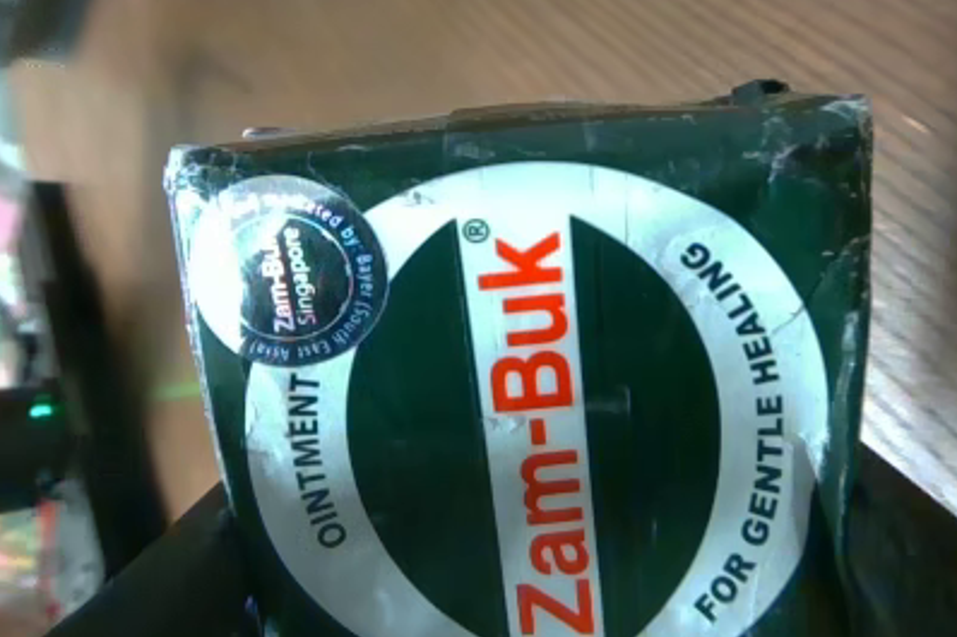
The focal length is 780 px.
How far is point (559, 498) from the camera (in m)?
0.069
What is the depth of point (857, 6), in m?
0.141
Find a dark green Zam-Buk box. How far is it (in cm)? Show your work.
Position in the image: (530, 299)
Opposite edges: (200, 367), (862, 367)
Size in pixels = 862 − 200 = 662 px
True size ≈ 5.8 cm
Depth = focal length × true size / size in pixels = 780 × 5.8 / 662 = 6.8 cm
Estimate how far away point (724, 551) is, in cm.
7.0
